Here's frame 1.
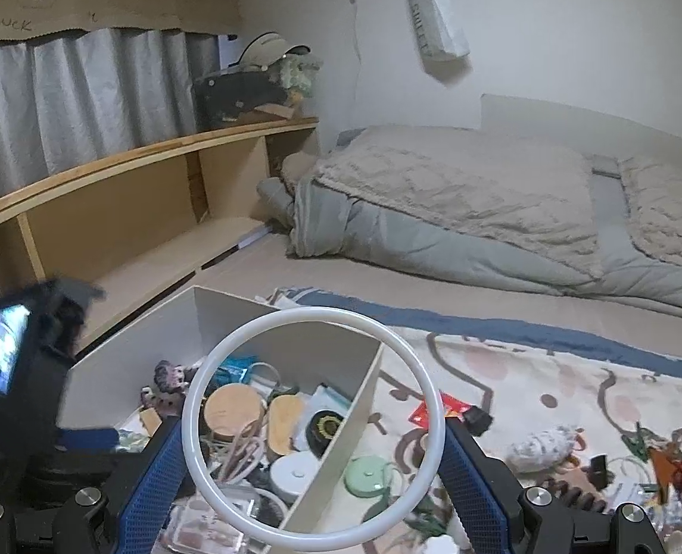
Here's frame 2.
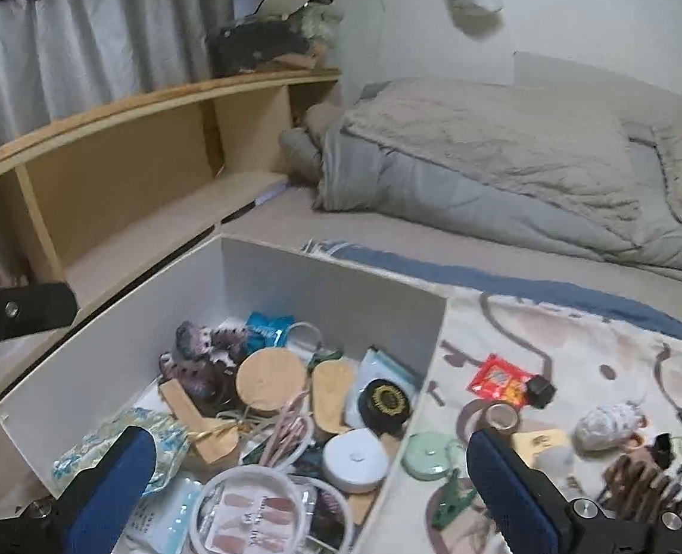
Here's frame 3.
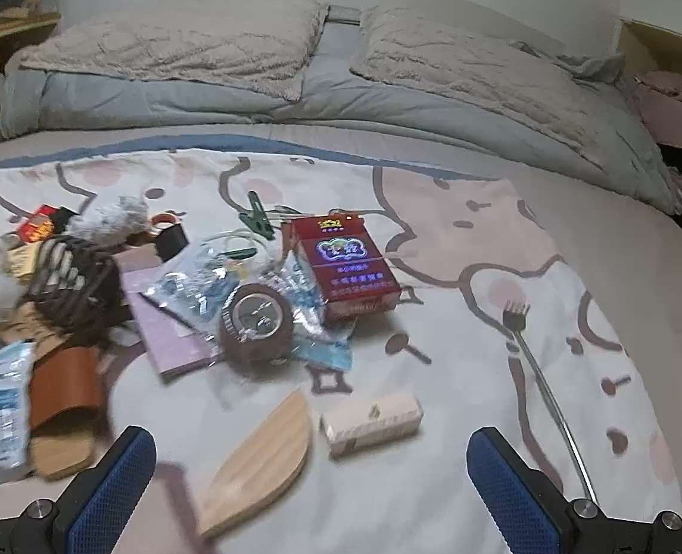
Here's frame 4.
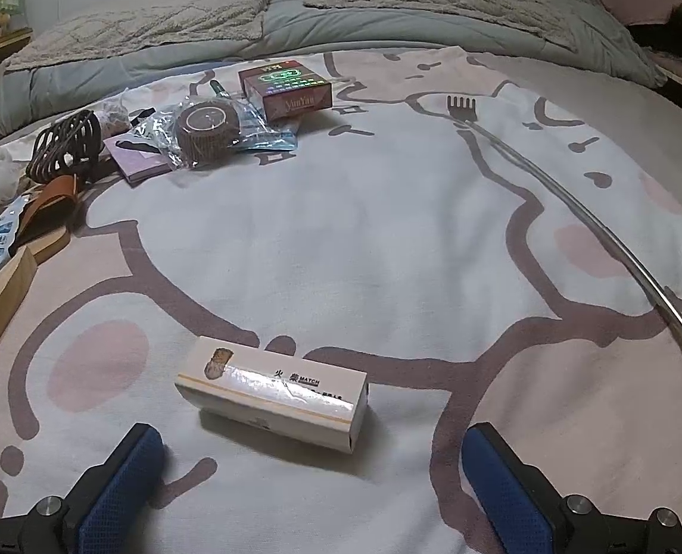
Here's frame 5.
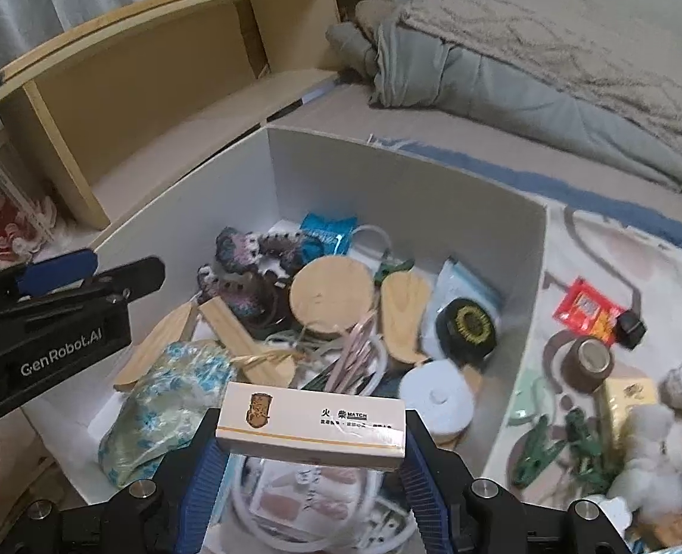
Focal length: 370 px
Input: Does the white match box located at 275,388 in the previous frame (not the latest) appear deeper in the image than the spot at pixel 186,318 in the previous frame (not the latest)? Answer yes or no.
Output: No
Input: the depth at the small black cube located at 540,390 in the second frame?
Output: Around 32.7 cm
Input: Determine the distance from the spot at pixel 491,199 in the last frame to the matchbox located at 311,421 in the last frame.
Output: Around 22.9 cm
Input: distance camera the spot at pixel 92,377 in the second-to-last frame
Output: Around 11.2 cm
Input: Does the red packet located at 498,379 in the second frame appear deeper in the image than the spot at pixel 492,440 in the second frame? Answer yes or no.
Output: Yes
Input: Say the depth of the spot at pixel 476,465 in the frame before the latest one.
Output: Around 8.3 cm
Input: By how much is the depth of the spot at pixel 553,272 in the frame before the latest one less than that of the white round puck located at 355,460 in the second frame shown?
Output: 10.5 cm
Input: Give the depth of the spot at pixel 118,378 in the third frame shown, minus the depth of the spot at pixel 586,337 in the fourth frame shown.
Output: 7.9 cm
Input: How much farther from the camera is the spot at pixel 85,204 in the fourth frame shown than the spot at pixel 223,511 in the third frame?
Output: 8.2 cm
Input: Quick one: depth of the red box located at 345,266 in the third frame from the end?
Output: Around 25.2 cm
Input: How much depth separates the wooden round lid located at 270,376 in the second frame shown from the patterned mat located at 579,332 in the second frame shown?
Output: Around 6.6 cm
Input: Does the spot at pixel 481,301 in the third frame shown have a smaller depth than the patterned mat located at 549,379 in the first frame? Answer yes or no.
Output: Yes
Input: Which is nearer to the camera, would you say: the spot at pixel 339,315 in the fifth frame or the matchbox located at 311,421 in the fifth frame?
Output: The matchbox located at 311,421 in the fifth frame
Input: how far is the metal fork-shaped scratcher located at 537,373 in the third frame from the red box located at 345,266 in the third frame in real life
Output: Around 16.8 cm
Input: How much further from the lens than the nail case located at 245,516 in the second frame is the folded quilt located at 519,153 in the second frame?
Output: Around 47.6 cm
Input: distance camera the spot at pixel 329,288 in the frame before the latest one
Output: Around 14.2 cm
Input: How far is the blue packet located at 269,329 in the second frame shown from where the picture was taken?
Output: Around 40.1 cm
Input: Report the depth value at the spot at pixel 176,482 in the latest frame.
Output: Around 7.1 cm
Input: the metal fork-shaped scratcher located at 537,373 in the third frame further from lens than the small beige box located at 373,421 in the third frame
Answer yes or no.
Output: Yes
